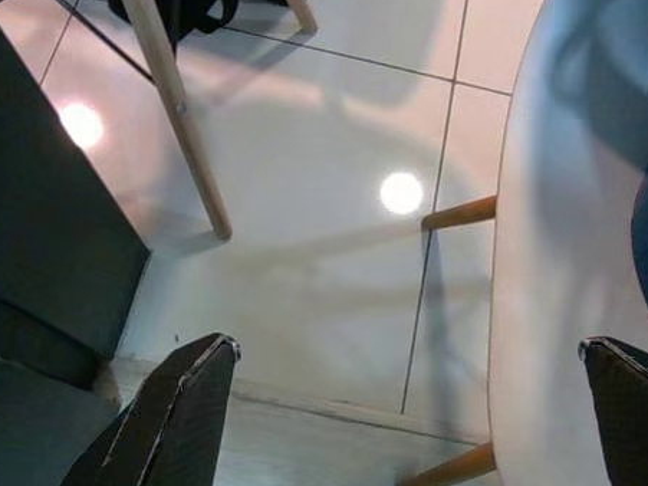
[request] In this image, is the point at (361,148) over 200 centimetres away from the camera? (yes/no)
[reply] No.
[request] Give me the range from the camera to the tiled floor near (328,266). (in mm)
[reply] 809 millimetres.
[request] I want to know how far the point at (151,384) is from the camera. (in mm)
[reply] 89 millimetres.
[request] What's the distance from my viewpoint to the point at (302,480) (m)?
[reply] 0.691 metres.
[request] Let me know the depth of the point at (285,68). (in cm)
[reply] 91.8 centimetres.
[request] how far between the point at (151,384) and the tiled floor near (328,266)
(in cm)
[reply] 72.1 centimetres.
